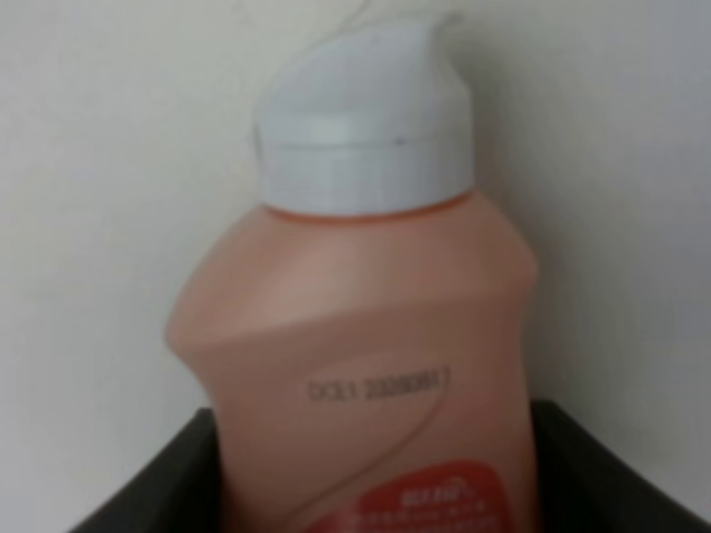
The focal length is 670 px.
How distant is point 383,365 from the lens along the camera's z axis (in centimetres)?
8.9

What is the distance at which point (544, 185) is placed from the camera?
11.3 centimetres

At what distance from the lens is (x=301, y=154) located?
0.092m

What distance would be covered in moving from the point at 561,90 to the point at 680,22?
0.020m

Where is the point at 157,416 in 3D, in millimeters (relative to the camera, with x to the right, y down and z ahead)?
(-38, 28, 129)

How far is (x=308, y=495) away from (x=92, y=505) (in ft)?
0.095

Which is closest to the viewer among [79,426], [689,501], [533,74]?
[689,501]

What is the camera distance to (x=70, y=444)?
132mm

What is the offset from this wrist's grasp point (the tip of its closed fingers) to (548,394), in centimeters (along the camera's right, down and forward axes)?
(3.2, -0.7, 0.8)

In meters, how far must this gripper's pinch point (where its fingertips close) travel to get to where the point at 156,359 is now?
0.045

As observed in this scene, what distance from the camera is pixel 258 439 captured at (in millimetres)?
94

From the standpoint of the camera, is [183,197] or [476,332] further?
[183,197]

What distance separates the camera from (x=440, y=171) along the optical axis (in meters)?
0.092

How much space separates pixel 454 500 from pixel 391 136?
51mm

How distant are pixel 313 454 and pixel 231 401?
0.047 feet

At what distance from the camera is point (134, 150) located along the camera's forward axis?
112 mm

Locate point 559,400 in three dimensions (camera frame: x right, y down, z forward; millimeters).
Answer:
(39, 24, 128)

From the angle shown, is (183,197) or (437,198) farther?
(183,197)

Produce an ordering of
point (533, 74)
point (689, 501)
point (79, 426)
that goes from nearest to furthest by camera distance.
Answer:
point (689, 501) < point (533, 74) < point (79, 426)

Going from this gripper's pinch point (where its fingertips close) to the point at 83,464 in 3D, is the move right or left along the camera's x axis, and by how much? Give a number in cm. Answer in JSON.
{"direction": "left", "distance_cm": 4.4}

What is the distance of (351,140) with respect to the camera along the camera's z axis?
0.293ft

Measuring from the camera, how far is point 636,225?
11.6cm

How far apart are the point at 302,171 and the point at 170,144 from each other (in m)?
0.031

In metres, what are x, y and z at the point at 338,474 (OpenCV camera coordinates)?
(-0.002, 0.028, 0.092)

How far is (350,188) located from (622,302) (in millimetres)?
60

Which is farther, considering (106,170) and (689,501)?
(106,170)
